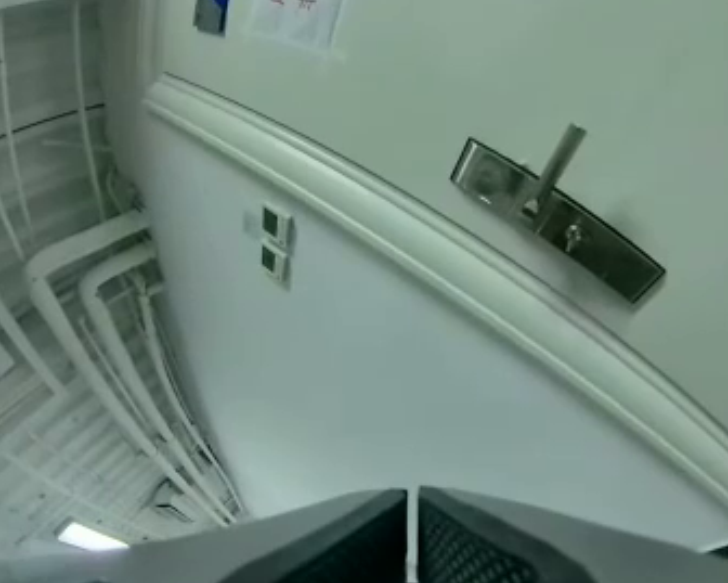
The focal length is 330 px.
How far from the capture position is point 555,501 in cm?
62.5

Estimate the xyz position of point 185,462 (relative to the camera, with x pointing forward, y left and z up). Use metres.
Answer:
(2.356, 1.508, -1.350)

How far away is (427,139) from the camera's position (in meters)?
0.463

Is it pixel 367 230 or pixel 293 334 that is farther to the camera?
pixel 293 334

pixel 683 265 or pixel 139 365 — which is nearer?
pixel 683 265

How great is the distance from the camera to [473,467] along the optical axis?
2.430ft

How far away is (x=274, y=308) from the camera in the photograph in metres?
0.929

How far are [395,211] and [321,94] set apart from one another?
239 millimetres

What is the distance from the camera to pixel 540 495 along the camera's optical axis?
647 mm

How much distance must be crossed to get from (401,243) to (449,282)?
10.4 cm

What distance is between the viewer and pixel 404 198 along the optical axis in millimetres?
532

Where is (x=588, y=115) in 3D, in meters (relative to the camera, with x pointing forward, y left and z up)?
(0.321, -0.261, 0.222)

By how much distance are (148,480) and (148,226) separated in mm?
2132

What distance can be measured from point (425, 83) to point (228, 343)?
3.753 feet

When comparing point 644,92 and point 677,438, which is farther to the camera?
point 677,438

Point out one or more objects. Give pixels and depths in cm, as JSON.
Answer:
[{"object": "lock plate", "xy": [557, 217], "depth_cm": 38.9}]

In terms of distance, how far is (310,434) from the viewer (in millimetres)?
1206

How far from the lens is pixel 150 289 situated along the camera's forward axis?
134.2 cm
